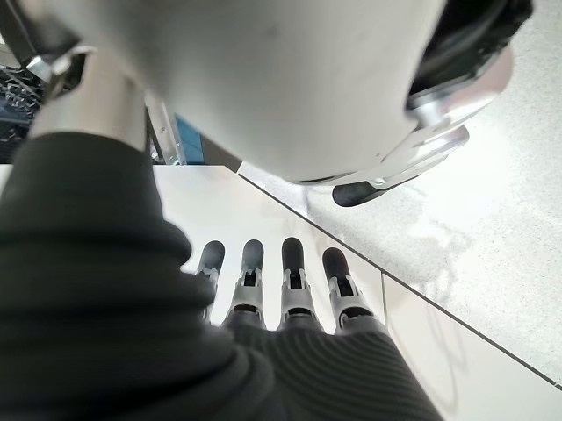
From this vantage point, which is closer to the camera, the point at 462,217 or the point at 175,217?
the point at 175,217

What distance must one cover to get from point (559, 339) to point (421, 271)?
256mm

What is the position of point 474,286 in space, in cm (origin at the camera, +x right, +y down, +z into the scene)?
(40.9, 17.8, 54.6)

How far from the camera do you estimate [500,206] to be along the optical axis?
0.522 metres

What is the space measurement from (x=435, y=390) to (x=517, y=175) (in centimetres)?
43.5

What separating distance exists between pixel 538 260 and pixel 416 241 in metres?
0.199

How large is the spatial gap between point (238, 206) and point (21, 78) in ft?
1.513

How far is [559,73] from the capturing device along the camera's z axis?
0.479 meters

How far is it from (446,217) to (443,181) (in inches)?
2.79

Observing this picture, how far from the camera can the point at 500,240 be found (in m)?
0.527

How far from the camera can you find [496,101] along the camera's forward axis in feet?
1.674

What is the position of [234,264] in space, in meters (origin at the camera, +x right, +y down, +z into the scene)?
(-0.030, 0.073, 0.285)

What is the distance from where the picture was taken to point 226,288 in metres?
0.244

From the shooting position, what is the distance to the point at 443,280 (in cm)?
56.0

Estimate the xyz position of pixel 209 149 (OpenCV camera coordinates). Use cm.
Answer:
(-10.2, -8.6, 51.5)

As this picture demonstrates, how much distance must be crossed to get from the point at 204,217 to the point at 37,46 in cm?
47.1

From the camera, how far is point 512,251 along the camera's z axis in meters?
0.523

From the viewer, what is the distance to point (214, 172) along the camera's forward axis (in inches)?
19.85

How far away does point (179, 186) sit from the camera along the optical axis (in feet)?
1.262

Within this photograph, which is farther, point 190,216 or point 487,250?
point 487,250
